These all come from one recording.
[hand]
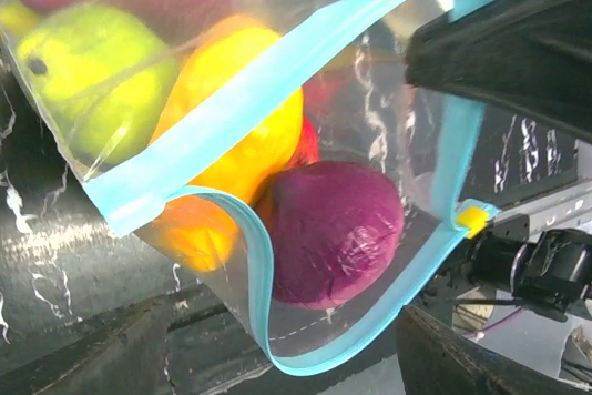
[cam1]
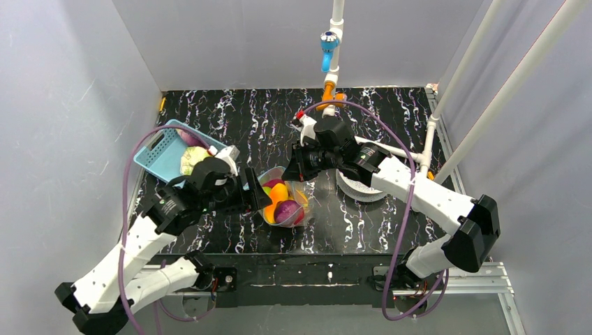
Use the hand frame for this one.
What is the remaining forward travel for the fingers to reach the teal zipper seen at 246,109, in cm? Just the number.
2.0
